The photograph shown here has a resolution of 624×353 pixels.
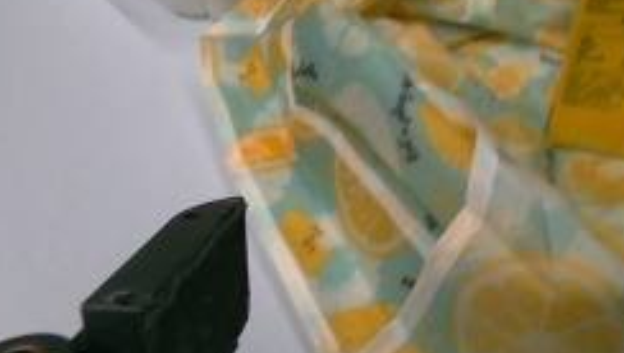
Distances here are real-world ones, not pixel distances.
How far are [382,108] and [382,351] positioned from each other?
75 mm

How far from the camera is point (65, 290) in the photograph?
8.19 inches

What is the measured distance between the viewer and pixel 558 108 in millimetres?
208

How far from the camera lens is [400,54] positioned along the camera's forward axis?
0.20 m

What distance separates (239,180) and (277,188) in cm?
1.6

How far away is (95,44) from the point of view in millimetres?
305

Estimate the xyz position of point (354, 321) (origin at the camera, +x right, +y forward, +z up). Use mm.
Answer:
(14, 182, -48)

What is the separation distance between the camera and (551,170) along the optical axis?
0.20 metres

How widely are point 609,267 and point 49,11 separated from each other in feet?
1.05

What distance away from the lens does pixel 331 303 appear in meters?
0.19

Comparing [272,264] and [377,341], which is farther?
[272,264]

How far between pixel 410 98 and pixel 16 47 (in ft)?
0.77

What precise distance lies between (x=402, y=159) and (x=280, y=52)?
10.0 centimetres

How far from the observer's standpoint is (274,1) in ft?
0.87

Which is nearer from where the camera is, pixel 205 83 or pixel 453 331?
pixel 453 331

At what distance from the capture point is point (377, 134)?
182mm

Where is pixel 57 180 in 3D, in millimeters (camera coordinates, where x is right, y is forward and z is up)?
(-103, 244, -2)

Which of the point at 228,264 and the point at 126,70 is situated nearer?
the point at 228,264

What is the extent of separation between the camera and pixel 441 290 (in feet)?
0.50

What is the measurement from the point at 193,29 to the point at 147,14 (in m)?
0.03

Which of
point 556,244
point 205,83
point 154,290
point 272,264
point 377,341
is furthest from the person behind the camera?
point 205,83

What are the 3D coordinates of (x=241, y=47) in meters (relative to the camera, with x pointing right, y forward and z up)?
(-0.032, 0.267, 0.060)

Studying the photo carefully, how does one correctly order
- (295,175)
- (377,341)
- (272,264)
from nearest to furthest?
(377,341) < (272,264) < (295,175)
